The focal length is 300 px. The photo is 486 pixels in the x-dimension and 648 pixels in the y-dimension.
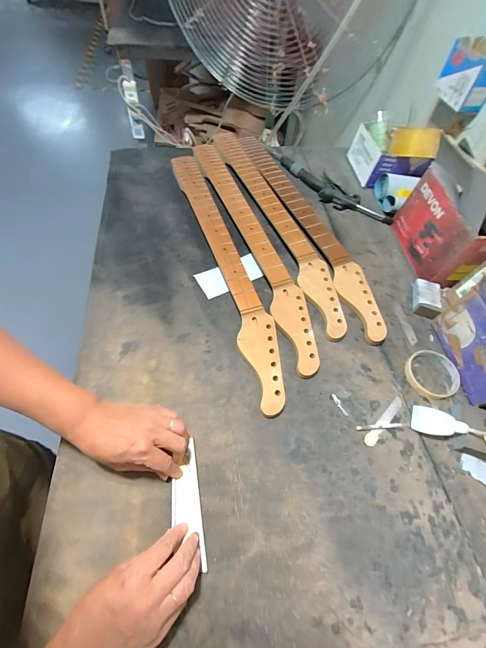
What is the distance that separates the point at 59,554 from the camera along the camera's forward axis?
1.187 feet

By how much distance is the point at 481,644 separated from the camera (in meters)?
0.350

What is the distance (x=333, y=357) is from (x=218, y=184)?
47.5 centimetres

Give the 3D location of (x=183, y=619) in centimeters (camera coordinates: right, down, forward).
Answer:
(-6.8, 33.8, 34.7)

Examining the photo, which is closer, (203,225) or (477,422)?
(477,422)

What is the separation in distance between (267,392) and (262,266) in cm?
25.3

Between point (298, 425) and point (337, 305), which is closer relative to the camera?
point (298, 425)

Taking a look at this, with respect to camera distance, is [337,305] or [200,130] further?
[200,130]

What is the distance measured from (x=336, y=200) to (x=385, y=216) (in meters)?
0.122

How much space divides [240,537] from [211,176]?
0.716m

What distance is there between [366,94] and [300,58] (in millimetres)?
246

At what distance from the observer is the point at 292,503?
41.2cm

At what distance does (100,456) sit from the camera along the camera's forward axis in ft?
1.174

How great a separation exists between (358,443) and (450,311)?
29.1 centimetres

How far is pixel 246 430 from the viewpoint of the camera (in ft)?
1.513

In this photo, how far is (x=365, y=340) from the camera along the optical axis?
1.792 feet

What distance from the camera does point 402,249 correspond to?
2.203 ft

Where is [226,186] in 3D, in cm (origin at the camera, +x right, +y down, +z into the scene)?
(-3.8, -32.3, 70.8)

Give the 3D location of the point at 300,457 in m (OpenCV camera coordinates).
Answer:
(0.085, 0.196, 0.446)

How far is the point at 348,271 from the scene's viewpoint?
61.5cm

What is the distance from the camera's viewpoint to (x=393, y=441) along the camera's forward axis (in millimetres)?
459

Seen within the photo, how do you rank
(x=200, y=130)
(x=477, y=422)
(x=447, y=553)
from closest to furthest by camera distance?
(x=447, y=553) → (x=477, y=422) → (x=200, y=130)

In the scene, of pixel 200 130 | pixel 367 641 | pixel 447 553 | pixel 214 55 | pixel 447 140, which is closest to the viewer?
pixel 367 641
